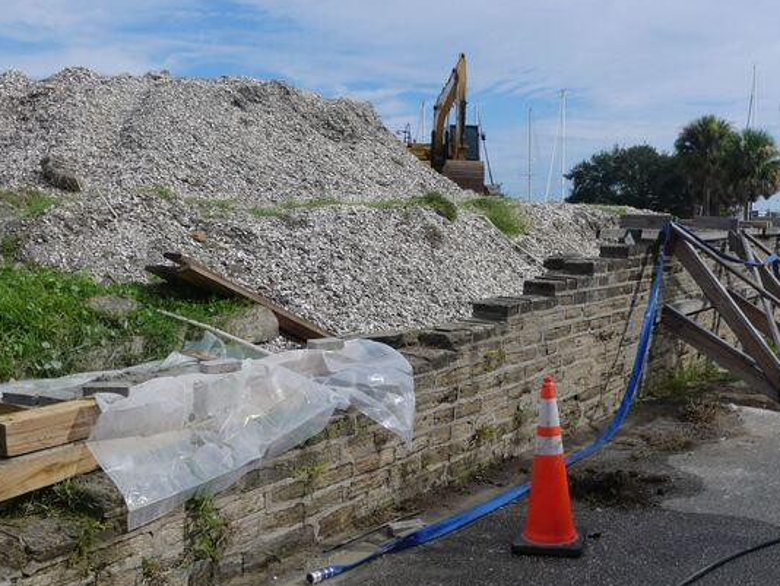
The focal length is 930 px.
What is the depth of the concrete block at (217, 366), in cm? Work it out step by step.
Opposite edges: (198, 368), (241, 365)
Real size ≈ 22.1 cm
Size in pixels = √((241 - 198)² + (368 - 365)²) = 43 px
Distance = focal length · real size / size in pixels = 930 · 22.1 / 43 = 478.0 cm
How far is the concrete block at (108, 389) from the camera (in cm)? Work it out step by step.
Opposite edges: (82, 388), (129, 389)
Real size ≈ 21.0 cm
Size in pixels = √((129 - 82)² + (389 - 388)²) = 47 px
Distance = focal length · real size / size in pixels = 930 · 21.0 / 47 = 415.5 cm
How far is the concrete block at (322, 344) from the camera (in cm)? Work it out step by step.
Opposite edges: (306, 344), (344, 344)
Real size ≈ 22.4 cm
Size in pixels = 344 - 306 = 38 px
Distance = focal length · real size / size in pixels = 930 · 22.4 / 38 = 548.2 cm
